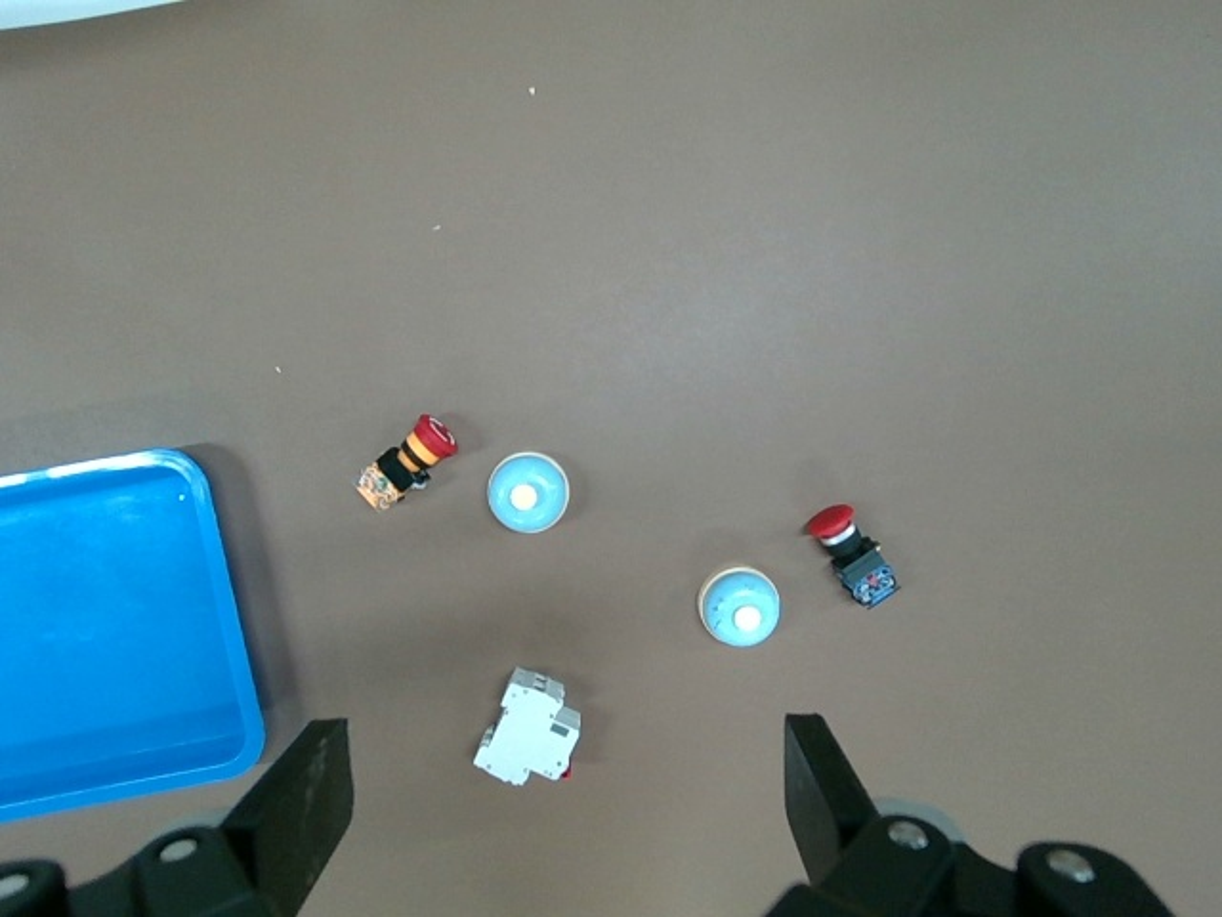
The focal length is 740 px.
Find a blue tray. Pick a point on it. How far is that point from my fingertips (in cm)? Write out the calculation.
Where the fingertips would meet: at (566, 730), depth: about 16.4 cm
Blue tray: at (128, 696), depth: about 59.8 cm
Forward = object depth - fingertip depth = 59.8 - 16.4 = 43.4 cm
Right of the fingertips: about -38.7 cm
Down from the fingertips: about 13.2 cm
Distance = sqrt(forward^2 + right^2 + down^2) = sqrt(43.4^2 + (-38.7)^2 + 13.2^2) = 59.6 cm
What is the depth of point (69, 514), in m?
0.584
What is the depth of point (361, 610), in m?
0.597
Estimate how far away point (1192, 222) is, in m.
0.582
